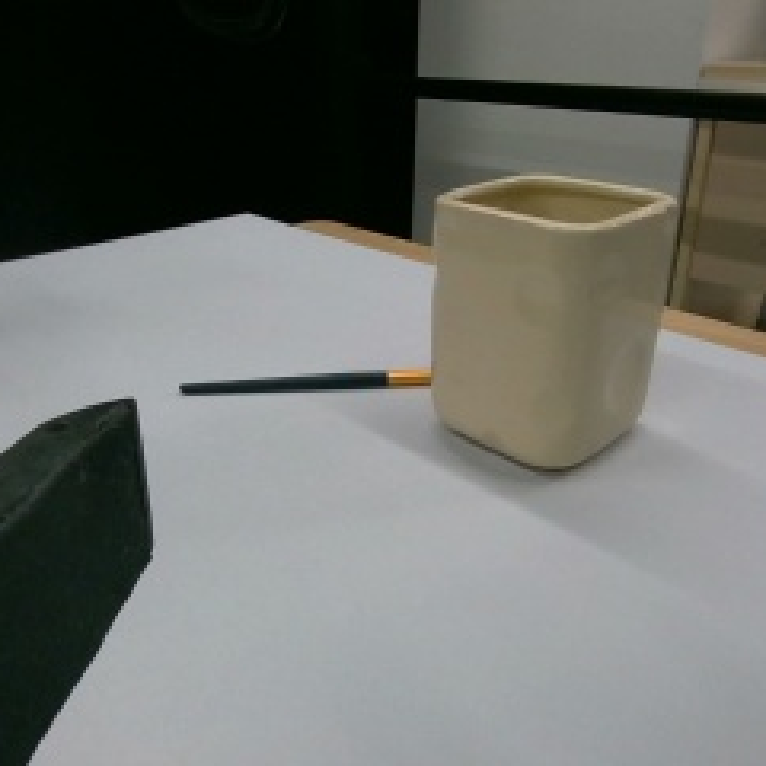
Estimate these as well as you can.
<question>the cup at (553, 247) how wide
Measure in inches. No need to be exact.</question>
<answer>4 inches</answer>
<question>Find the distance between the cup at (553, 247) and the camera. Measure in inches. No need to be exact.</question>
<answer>10 inches</answer>
